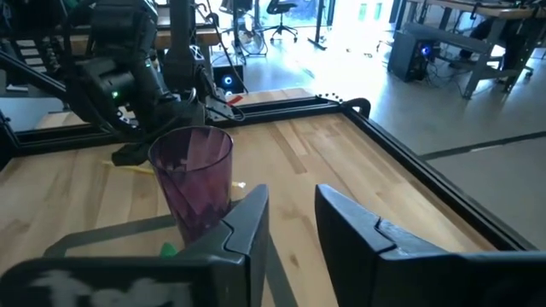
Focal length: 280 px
The lateral correction needed for the purple cup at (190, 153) is to the left.
For the fingertips to be even with the purple cup, the arm must advance 22.1 cm.
